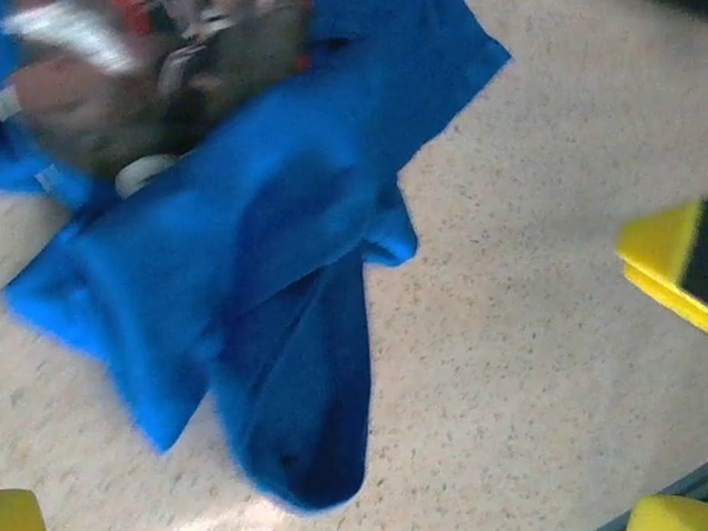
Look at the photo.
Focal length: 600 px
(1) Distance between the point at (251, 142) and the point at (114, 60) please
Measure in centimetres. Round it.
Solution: 5 cm
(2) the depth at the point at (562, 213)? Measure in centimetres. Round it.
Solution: 42 cm
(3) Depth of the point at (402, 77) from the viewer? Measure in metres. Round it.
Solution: 0.32 m
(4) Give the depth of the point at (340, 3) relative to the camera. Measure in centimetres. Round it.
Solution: 30 cm
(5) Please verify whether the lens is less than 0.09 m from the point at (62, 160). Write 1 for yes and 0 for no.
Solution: 0
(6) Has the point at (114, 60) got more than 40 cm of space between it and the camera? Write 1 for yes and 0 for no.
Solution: 0
